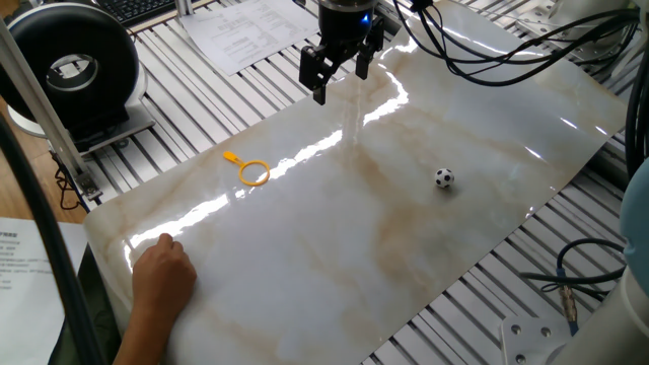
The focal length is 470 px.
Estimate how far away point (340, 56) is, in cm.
66.4
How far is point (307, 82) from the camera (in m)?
0.67
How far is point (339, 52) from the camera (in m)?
0.66
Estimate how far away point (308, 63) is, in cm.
65.6
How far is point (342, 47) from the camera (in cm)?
66.0
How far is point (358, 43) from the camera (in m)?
0.67
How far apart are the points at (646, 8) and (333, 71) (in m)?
0.40
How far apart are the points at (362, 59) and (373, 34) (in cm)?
4.2
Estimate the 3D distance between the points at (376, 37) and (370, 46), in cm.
2.4
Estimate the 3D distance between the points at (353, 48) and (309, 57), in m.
0.08
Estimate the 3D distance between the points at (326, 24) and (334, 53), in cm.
4.6
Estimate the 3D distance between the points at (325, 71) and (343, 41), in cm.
4.9
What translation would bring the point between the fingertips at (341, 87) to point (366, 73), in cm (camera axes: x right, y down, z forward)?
4.1, -2.4, 0.4
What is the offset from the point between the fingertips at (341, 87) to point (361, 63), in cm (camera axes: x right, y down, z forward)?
3.2, -3.8, -0.3
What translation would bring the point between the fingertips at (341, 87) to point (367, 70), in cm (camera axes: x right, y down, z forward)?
4.2, -2.8, 0.1
